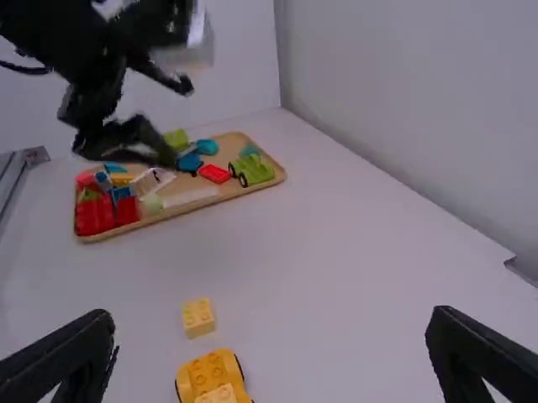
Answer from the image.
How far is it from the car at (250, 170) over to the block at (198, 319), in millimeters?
Approximately 321 mm.
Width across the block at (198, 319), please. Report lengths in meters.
My estimate is 0.031 m.
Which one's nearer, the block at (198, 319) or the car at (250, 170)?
Closer: the block
